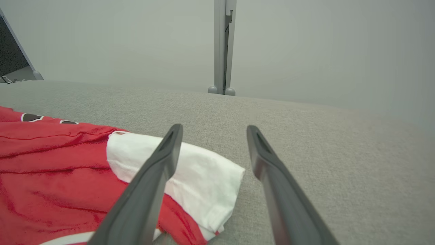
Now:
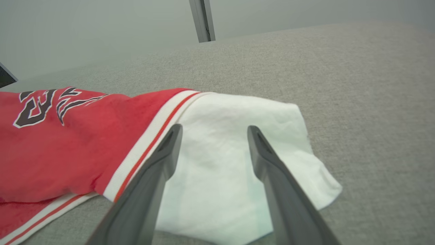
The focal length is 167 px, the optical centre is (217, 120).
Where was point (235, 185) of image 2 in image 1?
out of view
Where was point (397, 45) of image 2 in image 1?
[402, 160]
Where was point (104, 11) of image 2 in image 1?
[134, 34]
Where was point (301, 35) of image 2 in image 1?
[311, 120]
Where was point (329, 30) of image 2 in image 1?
[339, 120]
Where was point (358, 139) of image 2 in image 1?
out of view
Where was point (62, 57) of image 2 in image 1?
[82, 61]
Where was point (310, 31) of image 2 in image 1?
[321, 117]
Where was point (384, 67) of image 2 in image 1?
[386, 188]
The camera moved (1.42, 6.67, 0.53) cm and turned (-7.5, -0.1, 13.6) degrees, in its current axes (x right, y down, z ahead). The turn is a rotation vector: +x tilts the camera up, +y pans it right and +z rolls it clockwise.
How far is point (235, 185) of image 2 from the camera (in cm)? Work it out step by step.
In image 1: out of view, so can't triangulate
Depth ≈ 11.1 cm
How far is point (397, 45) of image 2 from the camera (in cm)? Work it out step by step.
In image 1: (402, 160)
Lens distortion: too large to triangulate
Depth ≈ 21.1 cm
